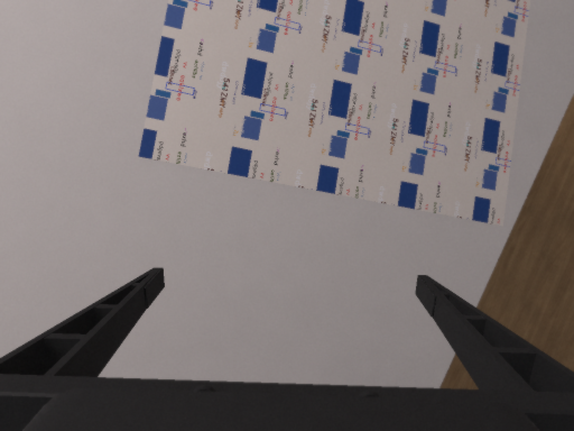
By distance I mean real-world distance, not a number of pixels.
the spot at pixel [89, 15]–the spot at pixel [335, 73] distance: 180 mm
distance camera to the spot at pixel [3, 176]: 225 mm
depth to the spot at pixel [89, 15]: 238 mm
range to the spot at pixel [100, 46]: 239 mm
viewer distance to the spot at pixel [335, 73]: 270 mm
